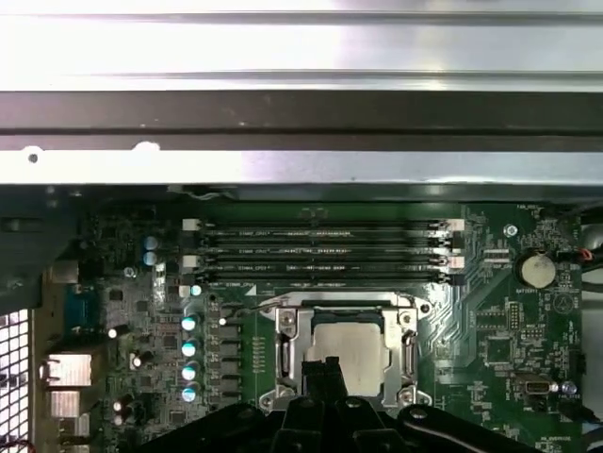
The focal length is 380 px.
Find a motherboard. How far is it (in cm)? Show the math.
Position in the image: (445, 304)
Edges: (67, 325), (580, 326)
Size in pixels = sqrt((580 - 67)^2 + (326 - 325)^2) = 513 px
Actual size: about 30.3 cm
Depth = focal length * actual size / size in pixels = 380 * 30.3 / 513 = 22.4 cm
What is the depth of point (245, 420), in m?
0.103
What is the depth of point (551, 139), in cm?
7.4
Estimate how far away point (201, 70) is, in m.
0.248
